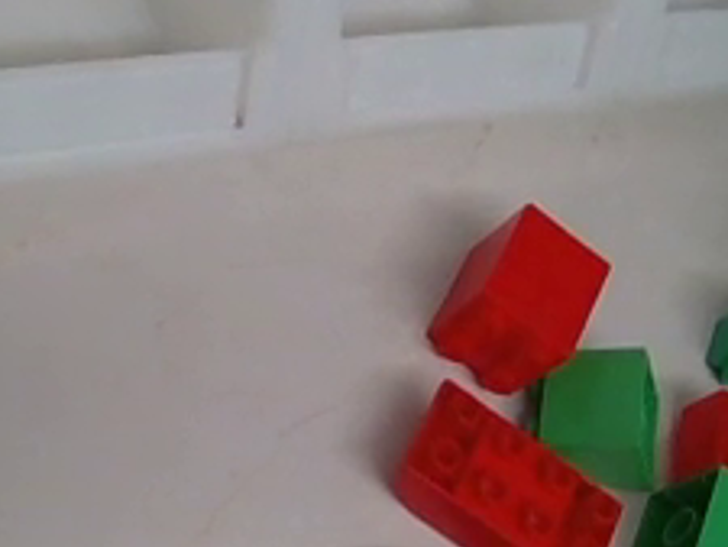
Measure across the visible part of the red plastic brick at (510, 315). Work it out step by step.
Actual size ~ 4.8 cm
Edges: (473, 366), (572, 234)
Apparent size = sqrt((572 - 473)**2 + (366 - 234)**2) = 165 px
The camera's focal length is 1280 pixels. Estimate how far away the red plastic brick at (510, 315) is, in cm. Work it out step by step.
Depth = focal length * actual size / apparent size = 1280 * 4.8 / 165 = 37.2 cm
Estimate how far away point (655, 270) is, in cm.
42.1
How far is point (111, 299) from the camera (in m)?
0.340
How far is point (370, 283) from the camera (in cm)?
37.4
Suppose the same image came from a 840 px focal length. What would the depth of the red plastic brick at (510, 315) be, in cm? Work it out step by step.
Depth = focal length * actual size / apparent size = 840 * 4.8 / 165 = 24.4 cm
